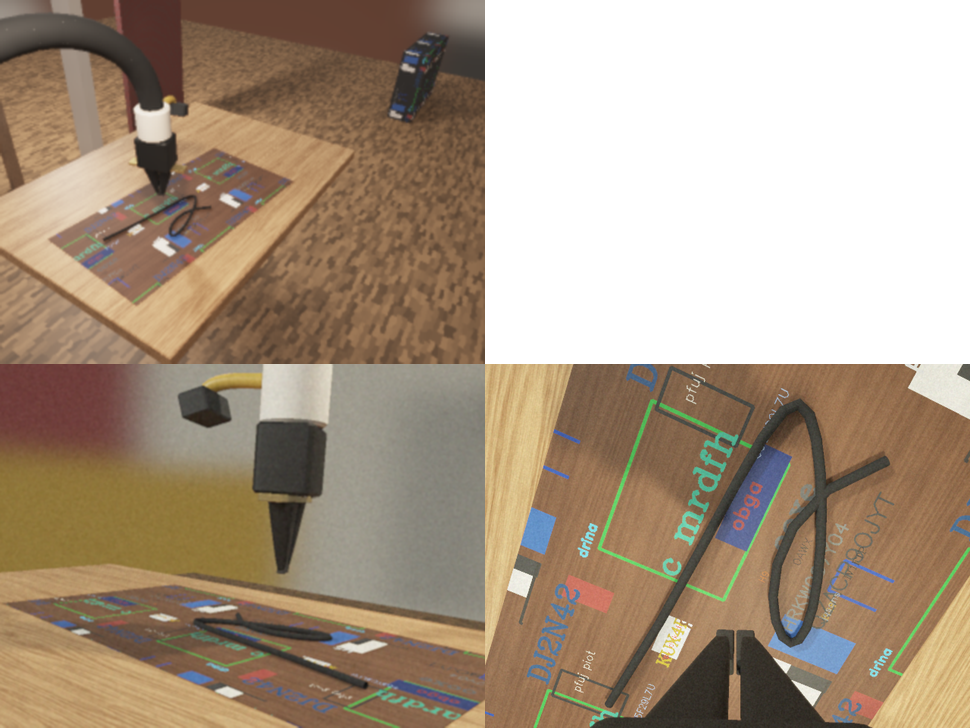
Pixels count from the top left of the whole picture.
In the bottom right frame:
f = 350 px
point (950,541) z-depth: 0.207 metres
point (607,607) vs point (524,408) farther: Point (607,607)
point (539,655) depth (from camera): 0.233 metres
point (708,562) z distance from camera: 0.213 metres
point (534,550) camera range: 0.213 metres
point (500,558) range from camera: 0.216 metres
